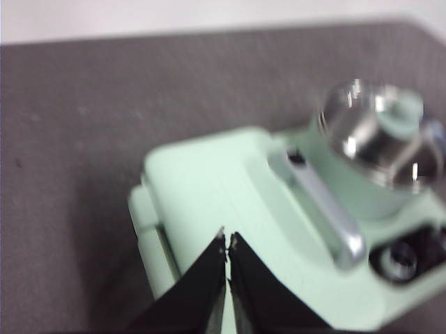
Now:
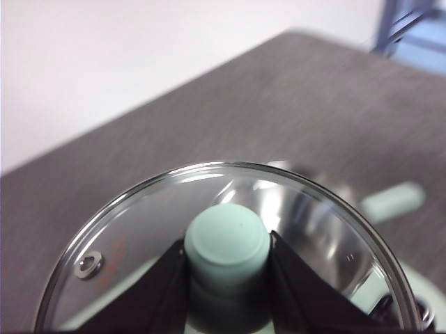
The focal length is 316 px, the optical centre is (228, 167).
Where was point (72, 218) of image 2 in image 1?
[176, 86]
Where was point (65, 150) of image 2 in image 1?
[177, 34]
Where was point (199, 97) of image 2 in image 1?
[301, 33]
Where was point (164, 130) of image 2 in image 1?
[264, 49]
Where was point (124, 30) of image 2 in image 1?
out of view
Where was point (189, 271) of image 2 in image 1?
on the gripper
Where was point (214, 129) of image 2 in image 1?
[308, 64]
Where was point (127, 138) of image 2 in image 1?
[231, 44]
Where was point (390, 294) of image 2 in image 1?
moved
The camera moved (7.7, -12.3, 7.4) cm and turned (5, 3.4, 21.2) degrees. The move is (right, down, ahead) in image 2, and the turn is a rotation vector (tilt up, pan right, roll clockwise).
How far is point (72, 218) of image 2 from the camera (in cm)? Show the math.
Same point in image 1: (176, 86)
Lens distortion: small
Without the rotation = (176, 86) rotated by (-5, -3.4, -21.2) degrees = (137, 141)
Shift in y = 141 - 218 = -77 px
Pixels from centre = 141 - 167 = -26 px
Depth = (focal length * move down - pixels from centre * move ahead) / shift = (316 * (-12.3) - (-26) * 7.4) / (-77) = (-3886.8 - (-192.4)) / (-77) = -3694.4 / (-77) = 48.0 cm
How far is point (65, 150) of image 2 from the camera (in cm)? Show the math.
Same point in image 1: (177, 34)
Lens distortion: small
Without the rotation = (177, 34) rotated by (-5, -3.4, -21.2) degrees = (120, 93)
Shift in y = 93 - 150 = -57 px
Pixels from centre = 93 - 167 = -74 px
Depth = (focal length * move down - pixels from centre * move ahead) / shift = (316 * (-12.3) - (-74) * 7.4) / (-57) = (-3886.8 - (-547.6)) / (-57) = -3339.2 / (-57) = 58.6 cm
